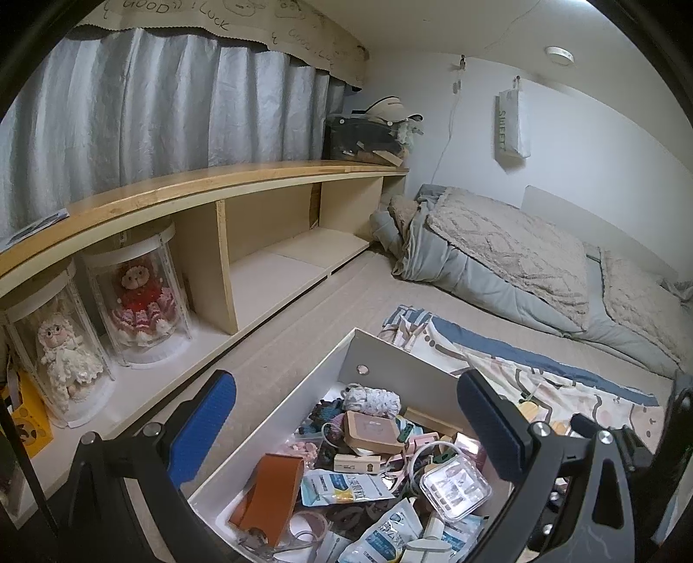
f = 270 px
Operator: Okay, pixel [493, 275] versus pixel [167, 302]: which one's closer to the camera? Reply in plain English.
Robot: Pretty sure it's pixel [167, 302].
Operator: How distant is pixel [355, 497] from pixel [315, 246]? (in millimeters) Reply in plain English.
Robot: Around 769 millimeters, point to point.
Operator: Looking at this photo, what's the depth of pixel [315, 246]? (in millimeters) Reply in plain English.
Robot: Pixel [315, 246] sits about 876 millimeters away.
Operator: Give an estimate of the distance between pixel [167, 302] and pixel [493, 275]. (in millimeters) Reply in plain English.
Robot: Looks like 841 millimeters.
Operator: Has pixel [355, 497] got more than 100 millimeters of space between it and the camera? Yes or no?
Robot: yes
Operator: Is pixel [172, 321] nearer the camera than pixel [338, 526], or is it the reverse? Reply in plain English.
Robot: Pixel [338, 526] is nearer the lens.
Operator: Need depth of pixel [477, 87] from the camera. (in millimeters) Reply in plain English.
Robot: Pixel [477, 87] sits about 783 millimeters away.
